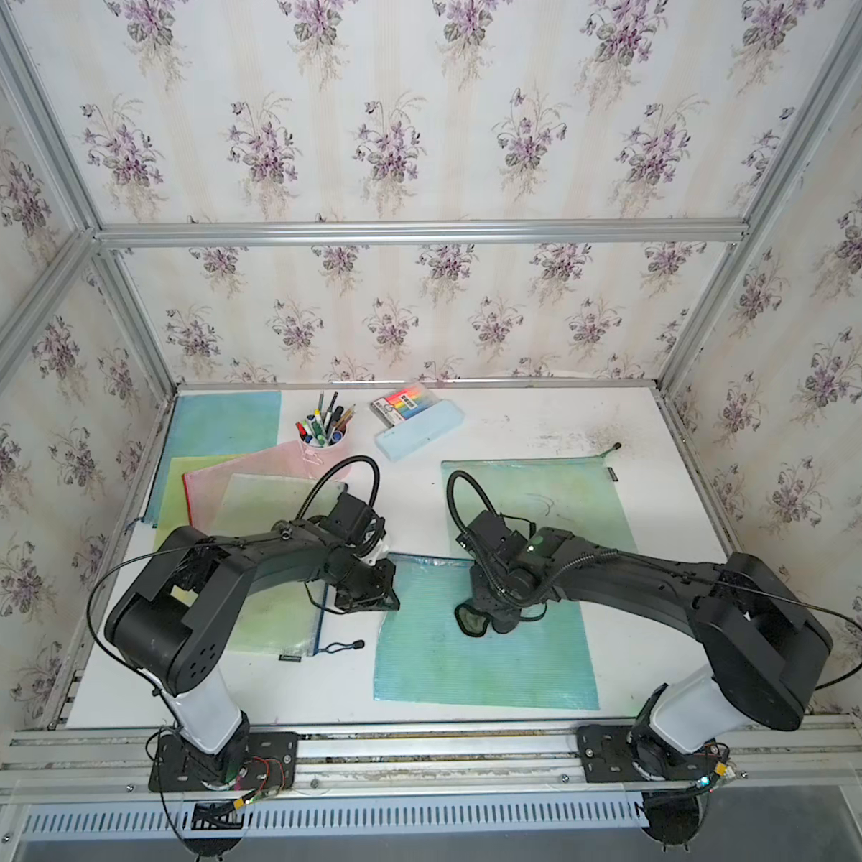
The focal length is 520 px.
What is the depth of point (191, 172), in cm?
90.9
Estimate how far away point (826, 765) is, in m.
0.75
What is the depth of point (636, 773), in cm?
73.7
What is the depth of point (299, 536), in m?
0.66
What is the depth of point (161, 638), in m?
0.46
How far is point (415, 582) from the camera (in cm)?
91.6
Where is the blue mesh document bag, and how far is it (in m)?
(200, 425), 1.160 m
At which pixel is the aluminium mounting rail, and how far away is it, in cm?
(795, 759), 76.2 cm
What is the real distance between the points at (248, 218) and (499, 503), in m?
0.72
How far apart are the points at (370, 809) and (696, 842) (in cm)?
43.2
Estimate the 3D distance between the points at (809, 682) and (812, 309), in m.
0.68
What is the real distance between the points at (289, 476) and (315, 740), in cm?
46.7
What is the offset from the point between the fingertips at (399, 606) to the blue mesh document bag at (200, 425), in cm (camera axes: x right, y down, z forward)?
-44.2, -31.2, 26.9
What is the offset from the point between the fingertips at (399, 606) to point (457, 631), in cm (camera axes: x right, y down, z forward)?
9.7, 3.4, -2.1
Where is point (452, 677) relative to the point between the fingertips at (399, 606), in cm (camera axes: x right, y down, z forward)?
8.5, 9.4, -5.8
